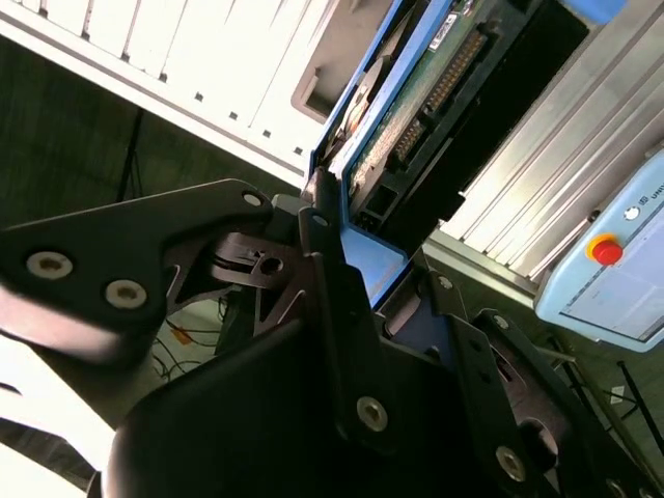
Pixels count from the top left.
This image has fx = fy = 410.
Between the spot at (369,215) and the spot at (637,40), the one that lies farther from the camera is the spot at (637,40).
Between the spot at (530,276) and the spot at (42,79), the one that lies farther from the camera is the spot at (42,79).
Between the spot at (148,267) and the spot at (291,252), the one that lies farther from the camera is the spot at (291,252).
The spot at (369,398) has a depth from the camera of 7.1cm.
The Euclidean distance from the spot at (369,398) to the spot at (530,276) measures 55.6cm.
